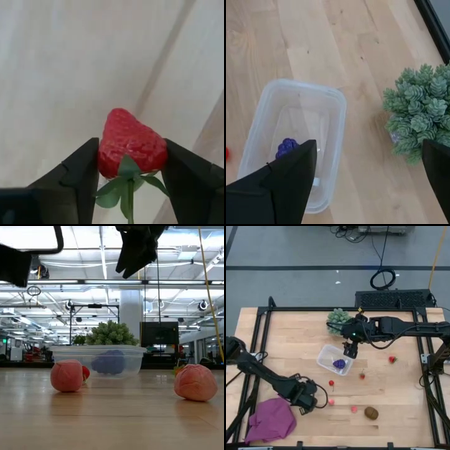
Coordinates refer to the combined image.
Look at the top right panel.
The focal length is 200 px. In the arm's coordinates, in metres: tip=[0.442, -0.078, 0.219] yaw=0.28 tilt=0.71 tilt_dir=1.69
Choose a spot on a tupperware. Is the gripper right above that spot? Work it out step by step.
Tupperware: at (330, 118)
Going straight down, the gripper lands at: (337, 171)
Offset right in the picture ≈ -0.015 m
Offset up in the picture ≈ 0.085 m
Picture right, in the arm's axes = (cos(yaw), sin(yaw)) = (cos(0.28), sin(0.28)) = (0.961, 0.276)
Picture up, in the arm's axes = (-sin(yaw), cos(yaw)) = (-0.276, 0.961)
Move = offset right × picture right + offset up × picture up = -0.015 × (0.961, 0.276) + 0.085 × (-0.276, 0.961) = (-0.038, 0.078) m
Target = tip + move = (0.442, -0.078) + (-0.038, 0.078) = (0.404, 0.000) m
Length of the move = √((-0.038)² + 0.078²) = 0.087 m
Lined up (within 0.02 m)? 0.087 ≥ 0.02, so no
